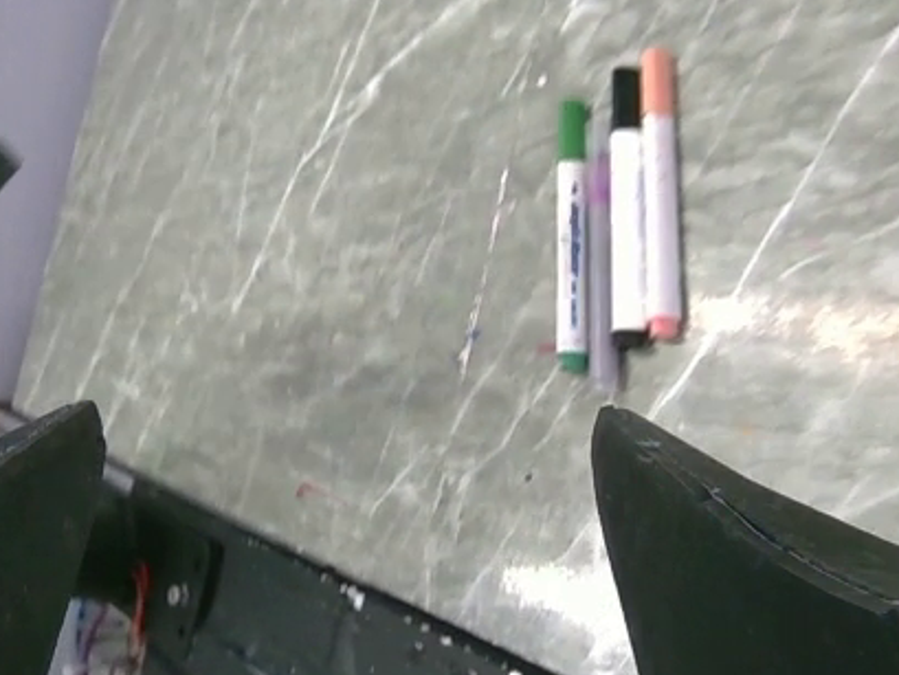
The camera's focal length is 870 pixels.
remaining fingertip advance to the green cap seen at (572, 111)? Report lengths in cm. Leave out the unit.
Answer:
24.1
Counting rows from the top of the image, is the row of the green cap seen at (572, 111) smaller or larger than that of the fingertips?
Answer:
Smaller.
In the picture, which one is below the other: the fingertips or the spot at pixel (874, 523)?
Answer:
The spot at pixel (874, 523).
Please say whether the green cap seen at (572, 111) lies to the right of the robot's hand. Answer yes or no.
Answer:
Yes.
